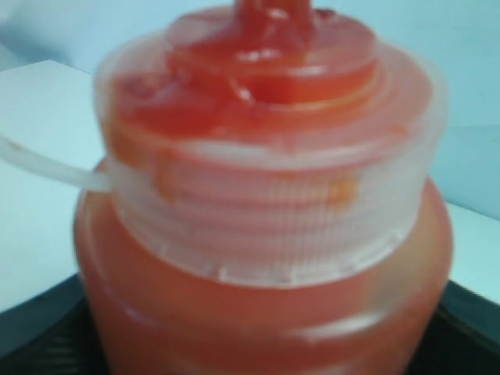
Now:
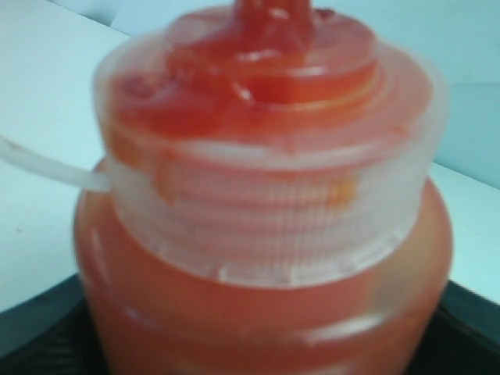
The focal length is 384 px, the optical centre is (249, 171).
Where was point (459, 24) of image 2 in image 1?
[445, 73]
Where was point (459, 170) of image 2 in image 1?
[463, 205]
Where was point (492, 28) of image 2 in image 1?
[476, 76]
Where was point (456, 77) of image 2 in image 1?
[449, 120]
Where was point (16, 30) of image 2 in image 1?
[40, 96]
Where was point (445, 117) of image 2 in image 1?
[444, 156]
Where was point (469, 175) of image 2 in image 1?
[473, 209]
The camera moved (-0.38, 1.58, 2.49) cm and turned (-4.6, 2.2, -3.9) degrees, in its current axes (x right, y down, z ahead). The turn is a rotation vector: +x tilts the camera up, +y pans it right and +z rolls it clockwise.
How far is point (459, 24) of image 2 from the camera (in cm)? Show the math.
In image 1: (445, 73)
Lens distortion: small
Corrected for the turn = (445, 73) rotated by (4.6, -2.2, 3.9) degrees = (438, 55)
Shift in y = 55 - 24 = 31 px
Pixels from centre = 55 - 171 = -116 px
Depth = (focal length * move down - pixels from centre * move ahead) / shift = (384 * 1.58 - (-116) * 2.49) / 31 = (606.72 - (-288.84)) / 31 = 895.56 / 31 = 28.9 cm
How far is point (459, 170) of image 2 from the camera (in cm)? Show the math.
In image 1: (463, 205)
Lens distortion: small
Corrected for the turn = (463, 205) rotated by (4.6, -2.2, 3.9) degrees = (441, 187)
Shift in x = 441 - 459 = -18 px
Pixels from centre = 441 - 249 = 192 px
Depth = (focal length * move right - pixels from centre * move ahead) / shift = (384 * (-0.38) - 192 * 2.49) / (-18) = (-145.92 - 478.08) / (-18) = -624 / (-18) = 34.7 cm
